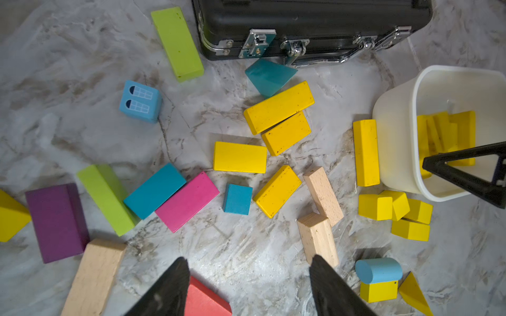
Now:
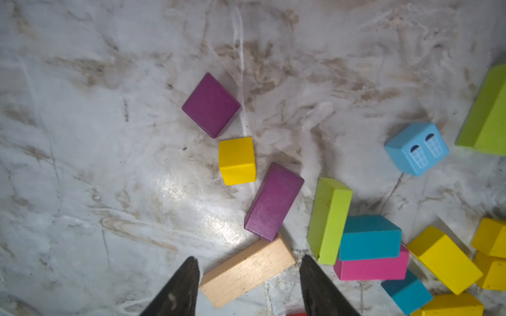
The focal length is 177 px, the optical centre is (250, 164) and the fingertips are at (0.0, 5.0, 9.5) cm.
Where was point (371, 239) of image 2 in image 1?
[152, 186]
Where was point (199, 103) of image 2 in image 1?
out of view
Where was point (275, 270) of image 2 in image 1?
[109, 271]
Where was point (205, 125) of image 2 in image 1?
out of view
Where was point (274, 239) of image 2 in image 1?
[84, 248]
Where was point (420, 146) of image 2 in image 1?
[132, 99]
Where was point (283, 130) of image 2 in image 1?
[25, 159]
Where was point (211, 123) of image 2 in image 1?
out of view
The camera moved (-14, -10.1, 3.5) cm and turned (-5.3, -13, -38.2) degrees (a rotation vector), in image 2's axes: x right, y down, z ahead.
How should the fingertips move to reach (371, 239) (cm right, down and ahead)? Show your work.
In image 1: (152, 186)
Lens distortion: small
With the camera's turn undone = (152, 186) rotated by (5.3, 13, 38.2) degrees = (208, 122)
Disparity in x = 208 − 371 = -163 px
Pixels from centre = 208 − 250 = -42 px
Depth = (focal length × move right − pixels from centre × move ahead) ÷ disparity = (177 × (-14) − (-42) × 3.5) ÷ (-163) = (-2478 − (-147)) ÷ (-163) = -2331 ÷ (-163) = 14.3 cm
Right of the camera ≈ 9.8 cm
Down from the camera ≈ 5.7 cm
Offset = (right, down, depth) − fingertips = (9.8, 5.7, 14.3) − (0.0, 5.0, 9.5) = (9.8, 0.7, 4.8) cm
Between the fingers? no
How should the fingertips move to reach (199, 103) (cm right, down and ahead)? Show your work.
In image 1: out of view, so can't triangulate
Depth ≈ 11.9 cm
Right of the camera ≈ -3.4 cm
Down from the camera ≈ -3.8 cm
Offset = (right, down, depth) − fingertips = (-3.4, -3.8, 11.9) − (0.0, 5.0, 9.5) = (-3.4, -8.8, 2.4) cm
Between the fingers? no
